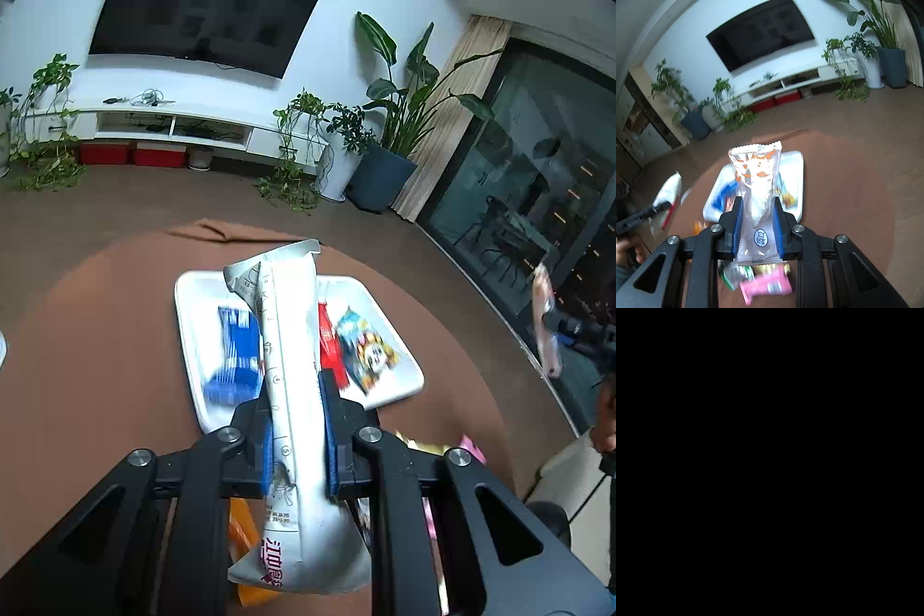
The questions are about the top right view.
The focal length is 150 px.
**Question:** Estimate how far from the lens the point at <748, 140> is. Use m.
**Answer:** 1.718

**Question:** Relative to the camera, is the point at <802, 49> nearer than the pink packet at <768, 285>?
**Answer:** nope

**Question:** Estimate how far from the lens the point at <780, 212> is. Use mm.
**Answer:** 93

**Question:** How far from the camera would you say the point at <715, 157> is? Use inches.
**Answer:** 70.6

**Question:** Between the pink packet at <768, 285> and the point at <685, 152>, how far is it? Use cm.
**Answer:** 298.7

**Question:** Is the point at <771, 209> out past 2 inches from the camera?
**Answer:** yep

